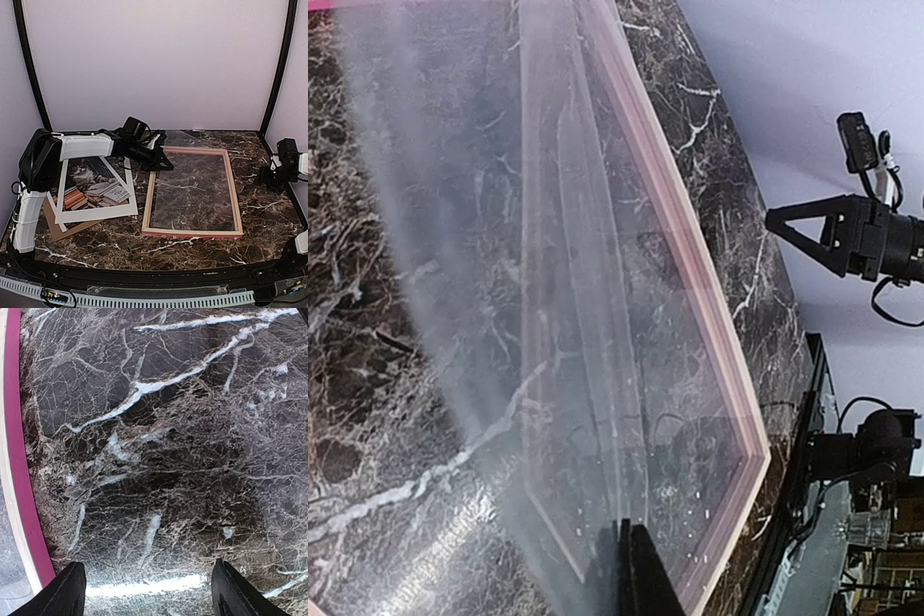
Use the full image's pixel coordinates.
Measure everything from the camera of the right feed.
By what amount is point (x=699, y=120) deeper than point (x=317, y=511), in cm? Spell it out. Twenty-eight centimetres.
Looking at this photo, what's the depth of point (x=751, y=381), in cm? Spell it out. Thirty-seven centimetres.
Tell me the distance between the camera and point (x=640, y=447). Give it in cm. Spell it out. Twenty-six centimetres.
farther from camera: point (x=344, y=120) or point (x=524, y=293)? Point (x=524, y=293).
Where along the depth axis is point (x=747, y=209), counting from the camera, in cm? Spell it out. Forty-six centimetres.
Could you work out the distance between point (x=751, y=381) and point (x=317, y=511), in cm? Spell it out. Thirty-four centimetres.
